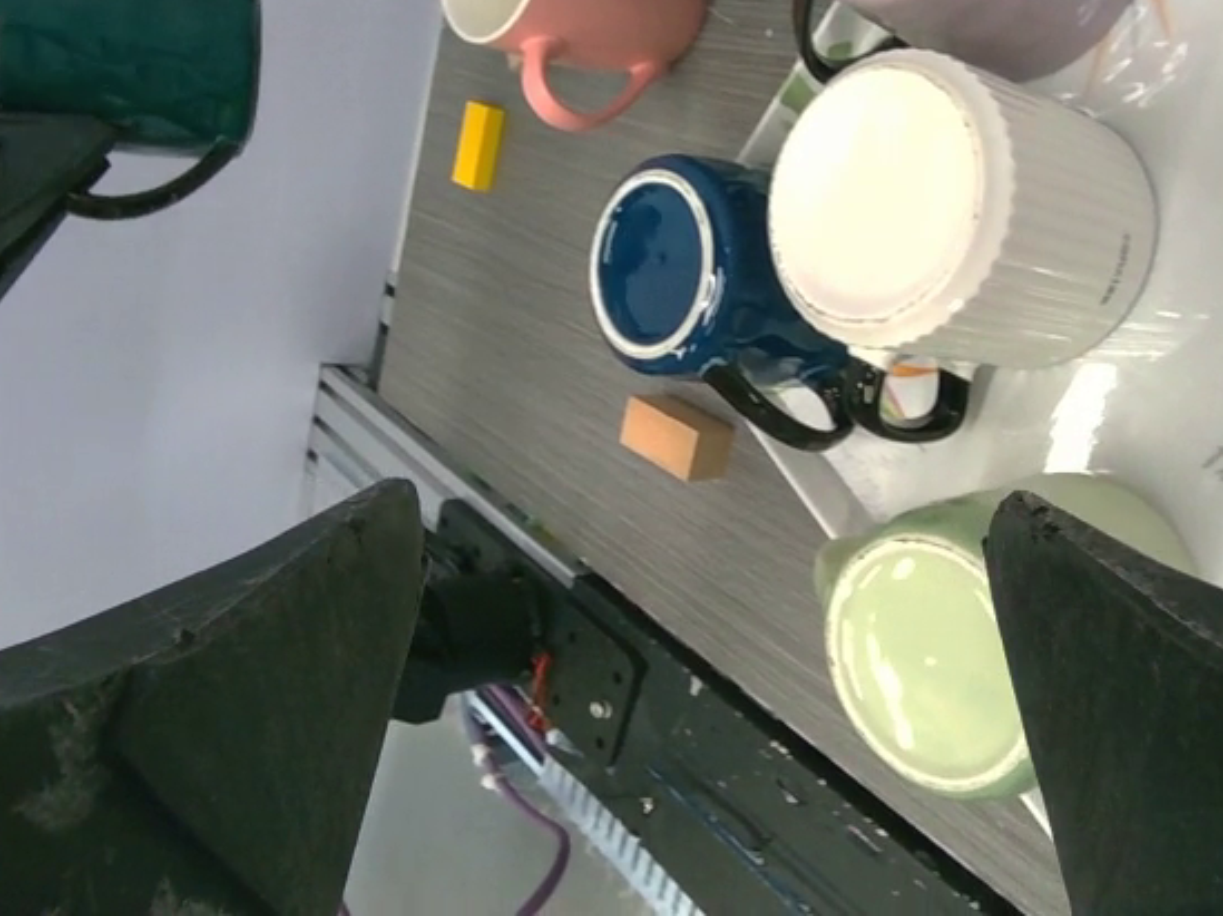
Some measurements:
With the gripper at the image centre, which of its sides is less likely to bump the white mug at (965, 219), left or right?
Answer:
Left
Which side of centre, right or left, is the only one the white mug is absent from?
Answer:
Left
